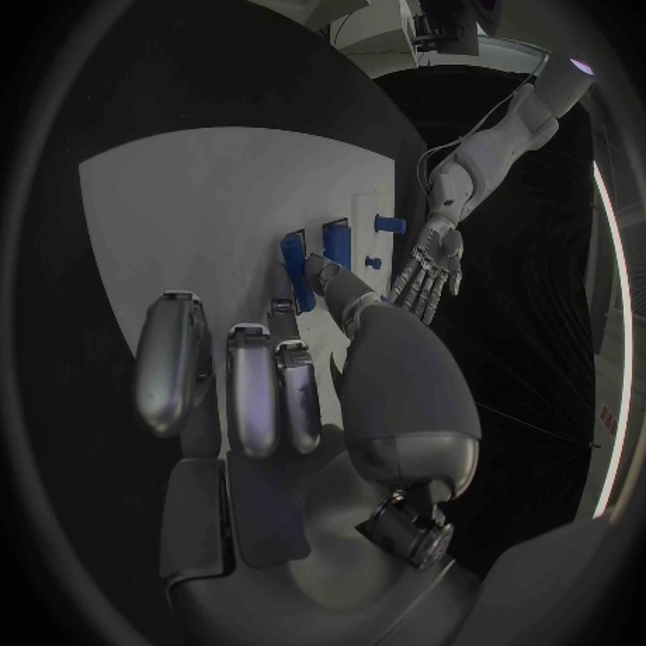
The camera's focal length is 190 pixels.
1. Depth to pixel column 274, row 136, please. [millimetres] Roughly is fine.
116 mm
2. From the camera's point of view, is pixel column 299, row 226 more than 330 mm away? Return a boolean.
False
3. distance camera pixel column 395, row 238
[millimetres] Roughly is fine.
351 mm
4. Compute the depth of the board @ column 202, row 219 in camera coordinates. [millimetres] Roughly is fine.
95 mm
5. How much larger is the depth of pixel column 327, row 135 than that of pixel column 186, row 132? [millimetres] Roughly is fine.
86 mm
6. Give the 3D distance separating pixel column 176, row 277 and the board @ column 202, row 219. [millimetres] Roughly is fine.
32 mm
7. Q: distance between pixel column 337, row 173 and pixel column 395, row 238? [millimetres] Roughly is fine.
215 mm
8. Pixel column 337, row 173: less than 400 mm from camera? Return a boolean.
True
